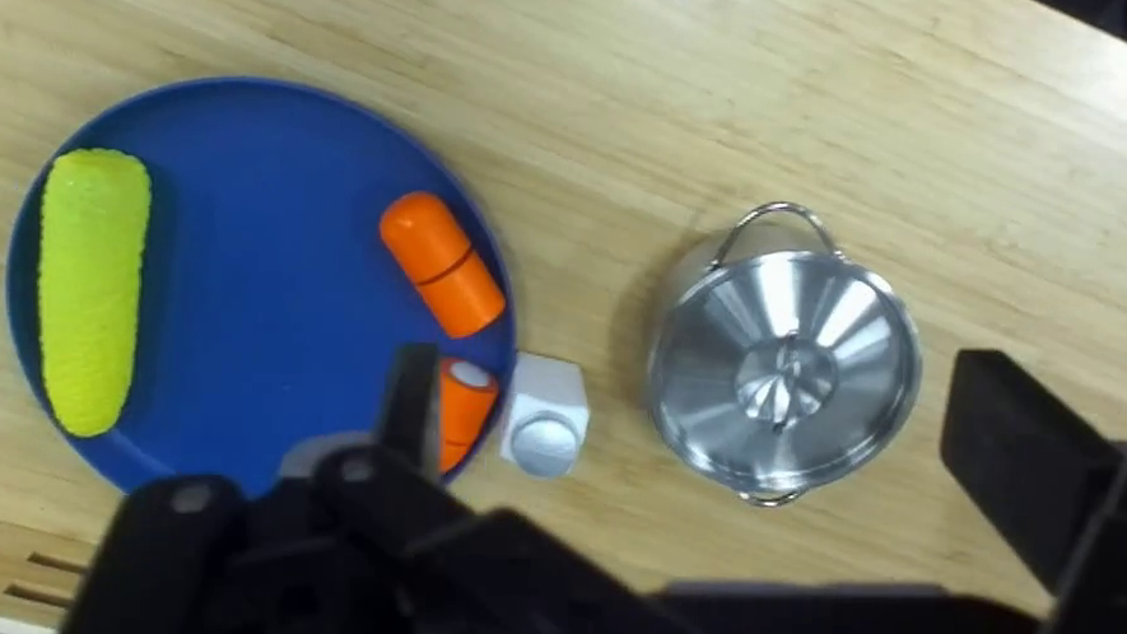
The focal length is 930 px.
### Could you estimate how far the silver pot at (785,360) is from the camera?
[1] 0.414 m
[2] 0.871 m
1

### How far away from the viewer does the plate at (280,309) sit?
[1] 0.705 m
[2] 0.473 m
2

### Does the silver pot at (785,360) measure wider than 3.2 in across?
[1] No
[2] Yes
2

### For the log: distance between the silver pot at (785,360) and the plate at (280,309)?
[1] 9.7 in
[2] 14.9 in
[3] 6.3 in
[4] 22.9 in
1

